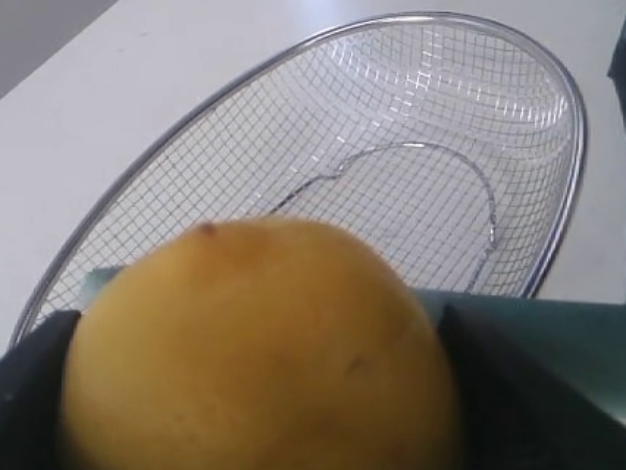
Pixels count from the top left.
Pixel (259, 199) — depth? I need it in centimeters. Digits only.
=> 42.0
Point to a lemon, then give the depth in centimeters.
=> (260, 387), 8.6 cm
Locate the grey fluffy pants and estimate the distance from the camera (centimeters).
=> no grey fluffy pants visible
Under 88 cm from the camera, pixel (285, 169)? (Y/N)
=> Y
